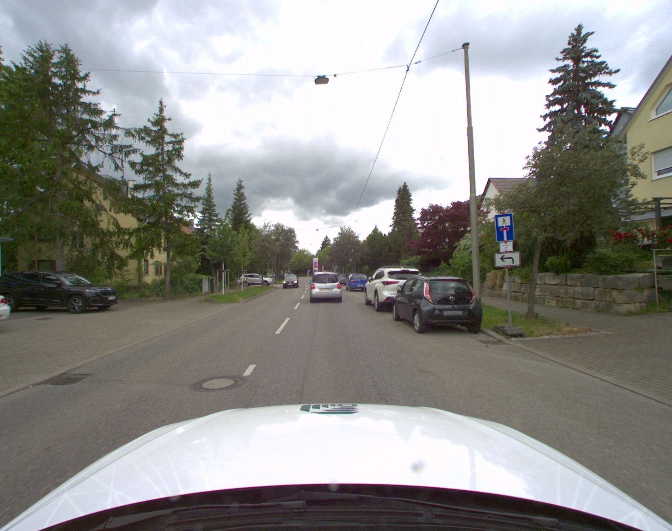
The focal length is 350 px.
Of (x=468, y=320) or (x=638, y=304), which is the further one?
(x=638, y=304)

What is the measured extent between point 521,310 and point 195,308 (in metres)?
13.9

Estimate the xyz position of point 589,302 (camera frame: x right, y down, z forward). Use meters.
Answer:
(8.20, 1.18, 11.65)

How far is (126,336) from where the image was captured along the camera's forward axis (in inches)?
361

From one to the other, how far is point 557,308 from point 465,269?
8.05 metres

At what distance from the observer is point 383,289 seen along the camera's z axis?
43.3 feet

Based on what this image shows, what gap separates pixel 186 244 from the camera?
20.8 metres

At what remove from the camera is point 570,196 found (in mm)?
9834

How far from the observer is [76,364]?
641cm

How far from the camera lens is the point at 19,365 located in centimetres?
621

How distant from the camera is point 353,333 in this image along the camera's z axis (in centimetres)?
890

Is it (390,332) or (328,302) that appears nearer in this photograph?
(390,332)

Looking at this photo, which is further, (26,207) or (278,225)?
(278,225)

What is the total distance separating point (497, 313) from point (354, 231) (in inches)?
1780

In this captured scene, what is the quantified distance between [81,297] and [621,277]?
18.7 metres

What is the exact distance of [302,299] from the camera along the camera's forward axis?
21339mm

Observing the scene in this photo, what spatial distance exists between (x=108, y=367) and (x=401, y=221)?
2344 inches

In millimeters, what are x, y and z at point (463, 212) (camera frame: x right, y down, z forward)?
(9268, -3812, 26042)

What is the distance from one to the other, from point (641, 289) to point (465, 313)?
5.84 m

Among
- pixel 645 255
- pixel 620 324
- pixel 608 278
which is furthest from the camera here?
pixel 645 255

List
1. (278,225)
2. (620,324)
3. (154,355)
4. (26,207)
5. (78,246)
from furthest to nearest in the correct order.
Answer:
1. (278,225)
2. (78,246)
3. (26,207)
4. (620,324)
5. (154,355)

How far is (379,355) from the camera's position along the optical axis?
6.59m

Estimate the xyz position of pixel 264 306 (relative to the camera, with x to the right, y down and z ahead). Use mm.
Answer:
(-3559, 2020, 17188)
